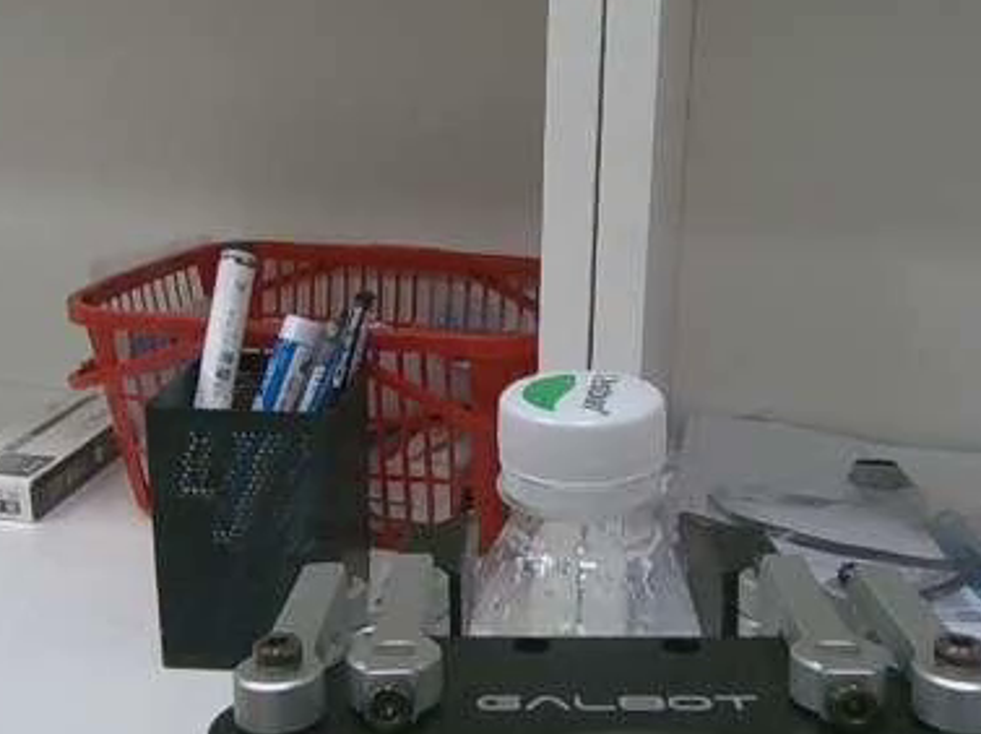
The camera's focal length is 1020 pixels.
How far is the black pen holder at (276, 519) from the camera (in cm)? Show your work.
True size ≈ 8.2 cm
Edges: (152, 519), (365, 519)
Size in pixels = 365 - 152 = 213 px
Distance = focal length × true size / size in pixels = 1020 × 8.2 / 213 = 39.3 cm
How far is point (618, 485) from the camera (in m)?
0.18
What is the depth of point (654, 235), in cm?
38.2
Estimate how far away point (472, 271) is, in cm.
61.4
